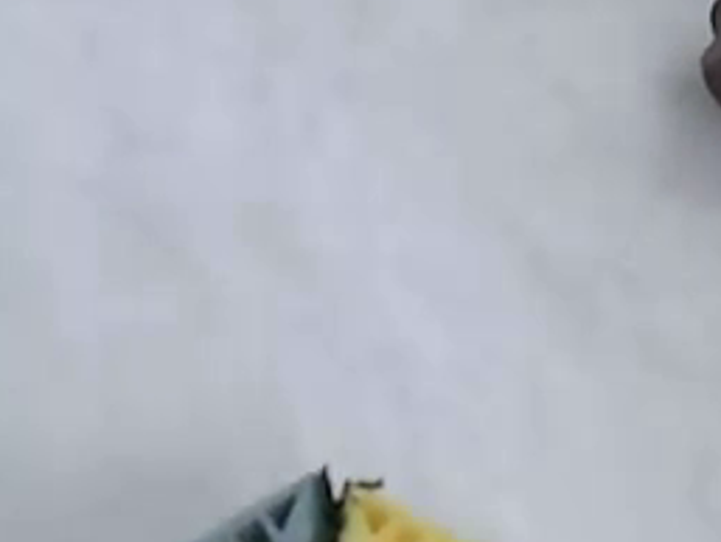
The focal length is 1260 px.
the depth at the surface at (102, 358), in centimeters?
It's roughly 17 cm from the lens.
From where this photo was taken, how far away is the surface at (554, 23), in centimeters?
17 cm, roughly.
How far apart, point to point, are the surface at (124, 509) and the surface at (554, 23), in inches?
approx 3 in
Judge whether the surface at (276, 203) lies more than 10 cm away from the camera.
Yes
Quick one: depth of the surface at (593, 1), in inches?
Estimated at 7 in.
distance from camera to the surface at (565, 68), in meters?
Roughly 0.17 m from the viewpoint.
